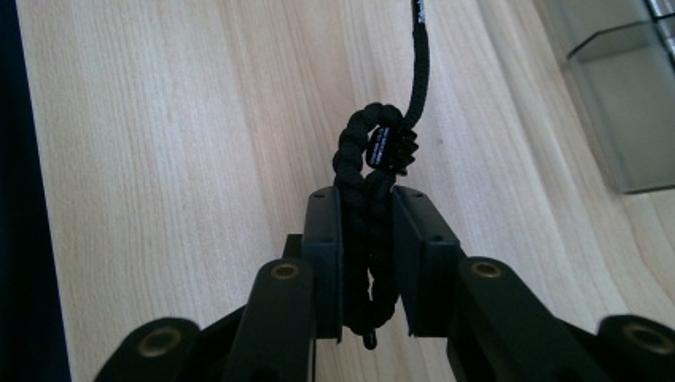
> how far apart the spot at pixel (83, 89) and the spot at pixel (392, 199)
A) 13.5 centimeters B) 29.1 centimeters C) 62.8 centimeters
A
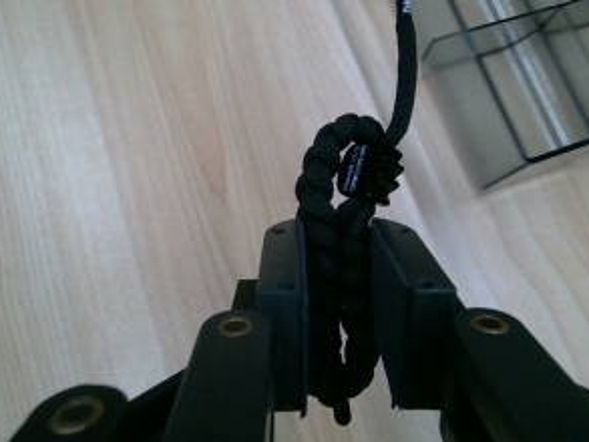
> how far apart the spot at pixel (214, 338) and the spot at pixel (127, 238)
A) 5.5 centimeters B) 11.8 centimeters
B
